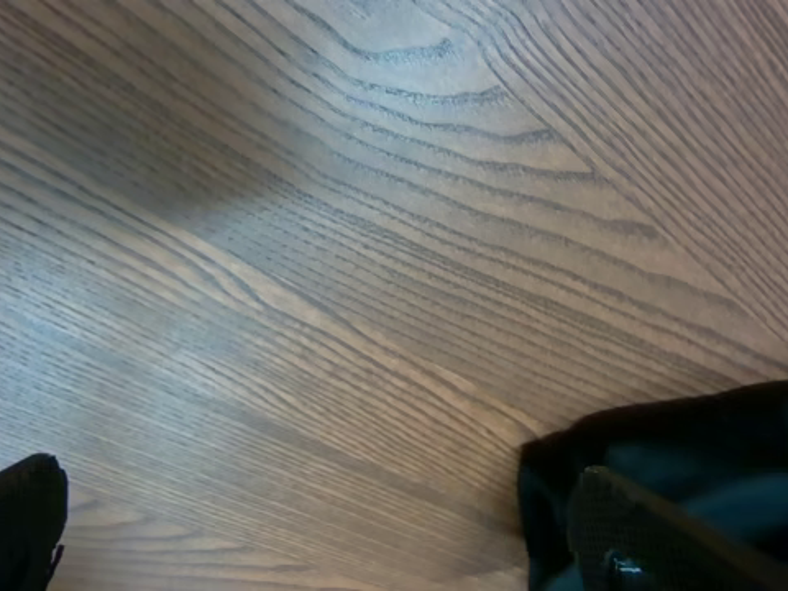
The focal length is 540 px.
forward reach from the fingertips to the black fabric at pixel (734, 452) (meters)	0.169
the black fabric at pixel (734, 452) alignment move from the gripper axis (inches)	right by 9.5 and down by 5.8
